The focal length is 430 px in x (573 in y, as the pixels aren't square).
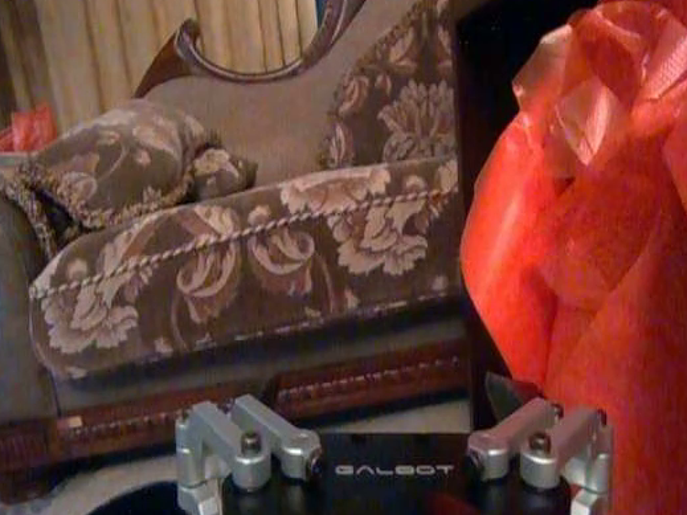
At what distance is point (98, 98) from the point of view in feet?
7.597

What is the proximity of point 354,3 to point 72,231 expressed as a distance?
1.239 metres

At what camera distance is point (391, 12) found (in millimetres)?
1709

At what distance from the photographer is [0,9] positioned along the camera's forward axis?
2.189 m

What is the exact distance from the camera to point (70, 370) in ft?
2.986

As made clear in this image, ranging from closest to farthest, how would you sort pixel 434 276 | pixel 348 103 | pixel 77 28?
pixel 434 276
pixel 348 103
pixel 77 28

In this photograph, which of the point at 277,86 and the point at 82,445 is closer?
the point at 82,445

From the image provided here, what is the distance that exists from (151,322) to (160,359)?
68 millimetres

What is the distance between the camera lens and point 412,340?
1.008 meters

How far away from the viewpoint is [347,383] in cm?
101.1

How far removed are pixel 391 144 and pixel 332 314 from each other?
67.1cm

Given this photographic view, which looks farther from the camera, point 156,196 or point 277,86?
point 277,86

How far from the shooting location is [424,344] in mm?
1011

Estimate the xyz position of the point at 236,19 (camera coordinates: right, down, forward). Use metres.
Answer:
(-0.553, -0.928, 2.223)

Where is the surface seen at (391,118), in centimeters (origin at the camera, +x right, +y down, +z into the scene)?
(16.1, -34.7, 142.0)

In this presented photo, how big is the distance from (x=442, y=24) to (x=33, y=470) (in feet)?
4.944

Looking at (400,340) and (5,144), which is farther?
(5,144)

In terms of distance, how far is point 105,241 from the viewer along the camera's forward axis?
0.924m

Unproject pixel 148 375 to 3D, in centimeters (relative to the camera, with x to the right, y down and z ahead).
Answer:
(-44.4, 20.2, 100.2)

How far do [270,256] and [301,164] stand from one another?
0.790 m

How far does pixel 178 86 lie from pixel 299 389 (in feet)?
3.903

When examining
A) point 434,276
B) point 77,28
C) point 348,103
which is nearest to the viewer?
point 434,276

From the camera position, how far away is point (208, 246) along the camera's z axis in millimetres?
883
